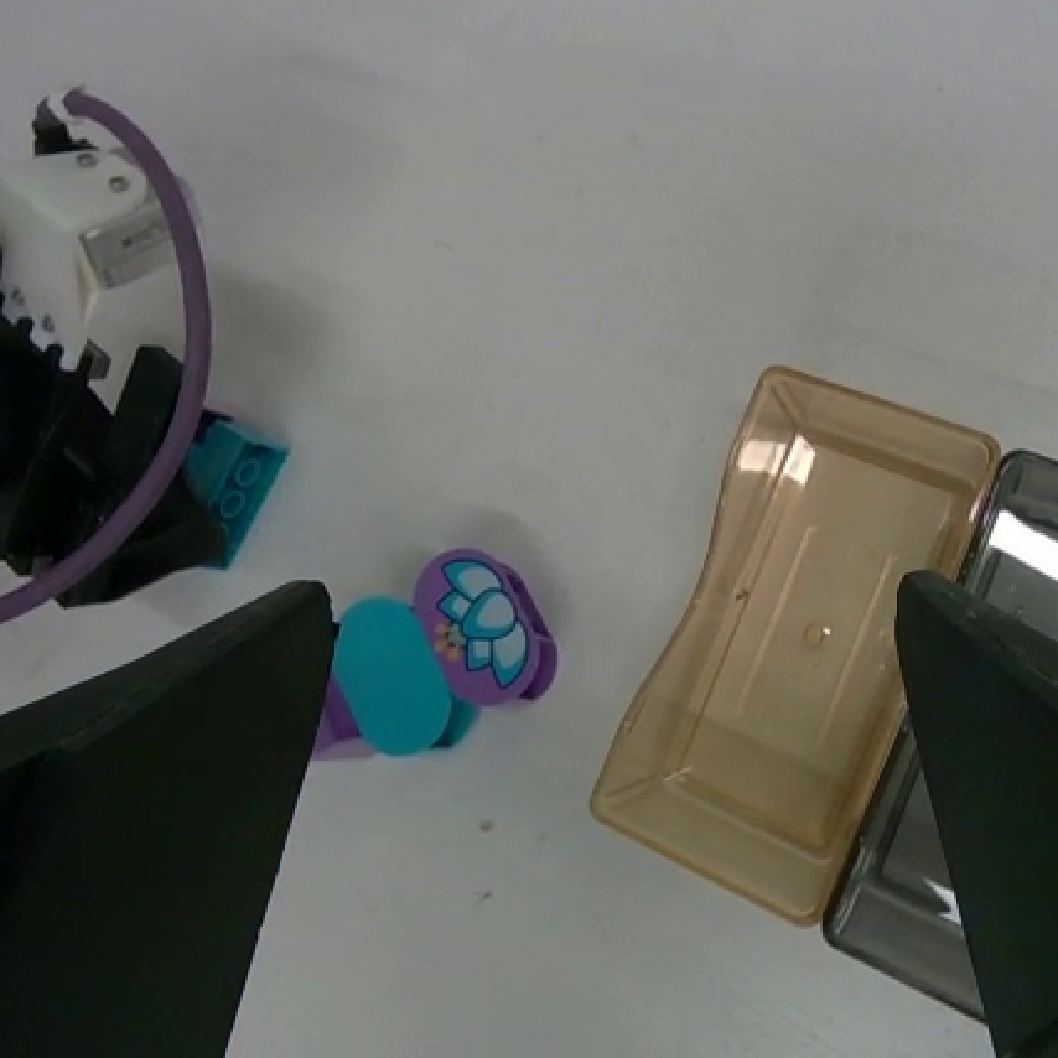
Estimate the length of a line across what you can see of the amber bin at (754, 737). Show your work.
Actual span ≈ 16.2 cm
Edges: (701, 873), (888, 404)
Span in the image = √((888 − 701)² + (873 − 404)²) = 505 px
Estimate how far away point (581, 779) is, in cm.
38.4
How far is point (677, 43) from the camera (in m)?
0.428
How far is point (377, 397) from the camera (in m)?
0.441
